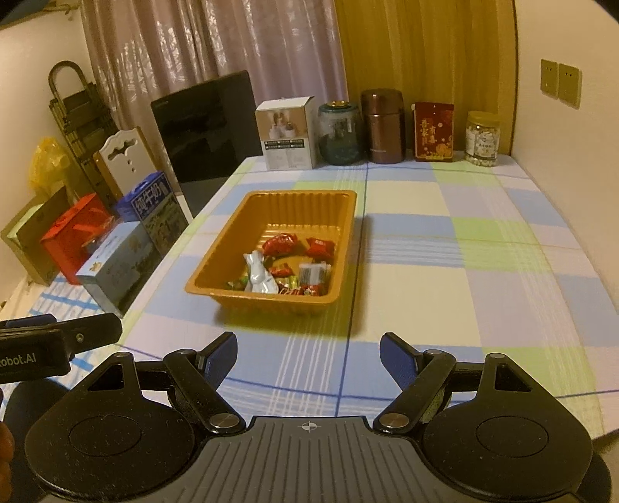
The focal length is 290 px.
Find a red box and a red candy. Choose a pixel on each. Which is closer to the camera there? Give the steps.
Red box: at (82, 221), depth ≈ 94.8 cm
Red candy: at (280, 245), depth ≈ 49.0 cm
Compare the depths: 49.0 < 94.8
Closer: red candy
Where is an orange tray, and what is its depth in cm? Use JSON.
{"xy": [306, 213], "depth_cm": 55.5}
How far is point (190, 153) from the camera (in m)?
1.00
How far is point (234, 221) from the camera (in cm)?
49.6
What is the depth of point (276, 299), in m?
0.34
